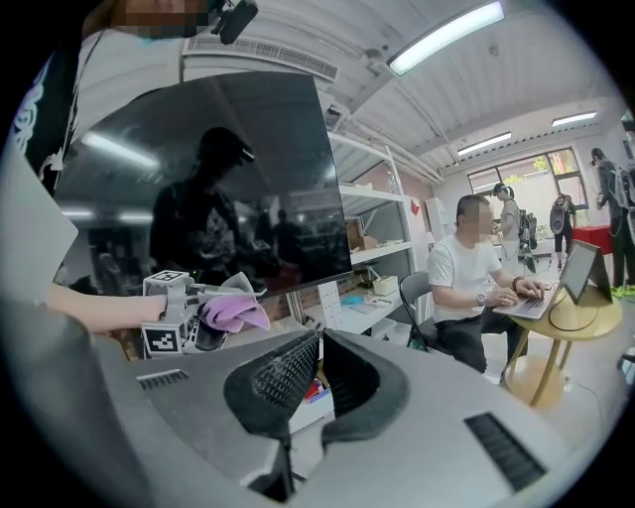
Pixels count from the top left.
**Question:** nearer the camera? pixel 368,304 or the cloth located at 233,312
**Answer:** The cloth located at 233,312.

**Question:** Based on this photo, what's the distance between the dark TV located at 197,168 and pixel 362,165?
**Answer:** Approx. 145.0 cm.

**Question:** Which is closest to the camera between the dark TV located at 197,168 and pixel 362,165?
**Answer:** The dark TV located at 197,168.

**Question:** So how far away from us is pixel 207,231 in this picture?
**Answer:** Approx. 26.1 cm.

